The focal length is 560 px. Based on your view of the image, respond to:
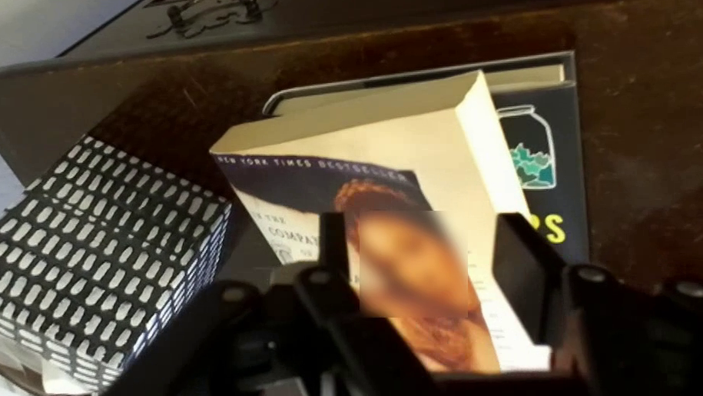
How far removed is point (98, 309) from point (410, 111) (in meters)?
0.200

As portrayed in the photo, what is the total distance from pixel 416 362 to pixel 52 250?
0.930 feet

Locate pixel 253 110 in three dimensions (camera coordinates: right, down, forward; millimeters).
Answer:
(-56, -50, 318)

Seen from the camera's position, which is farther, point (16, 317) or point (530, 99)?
point (16, 317)

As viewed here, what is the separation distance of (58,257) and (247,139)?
0.135 m

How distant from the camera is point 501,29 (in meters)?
0.248

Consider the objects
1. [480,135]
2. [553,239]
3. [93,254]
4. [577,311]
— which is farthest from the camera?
[93,254]

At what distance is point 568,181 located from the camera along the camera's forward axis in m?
0.255

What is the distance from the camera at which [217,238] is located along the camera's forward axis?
0.375 meters

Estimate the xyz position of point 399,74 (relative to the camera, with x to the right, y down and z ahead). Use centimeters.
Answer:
(2.3, -6.0, 27.4)

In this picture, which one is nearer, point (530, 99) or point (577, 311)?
point (577, 311)

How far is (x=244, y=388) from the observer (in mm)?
117

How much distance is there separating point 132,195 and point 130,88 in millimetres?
67

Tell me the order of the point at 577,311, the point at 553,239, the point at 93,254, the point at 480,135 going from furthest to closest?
the point at 93,254 → the point at 553,239 → the point at 480,135 → the point at 577,311

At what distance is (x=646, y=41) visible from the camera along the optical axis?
23.5 centimetres

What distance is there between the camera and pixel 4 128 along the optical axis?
39.4 cm

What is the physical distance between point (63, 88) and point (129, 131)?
49mm

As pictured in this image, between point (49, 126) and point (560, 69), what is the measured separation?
1.078ft

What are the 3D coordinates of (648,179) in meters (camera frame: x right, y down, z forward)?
(0.141, -0.009, 0.277)

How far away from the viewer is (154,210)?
348 millimetres

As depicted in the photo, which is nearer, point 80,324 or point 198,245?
point 80,324

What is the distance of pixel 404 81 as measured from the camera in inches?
10.83

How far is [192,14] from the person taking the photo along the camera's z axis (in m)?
0.407
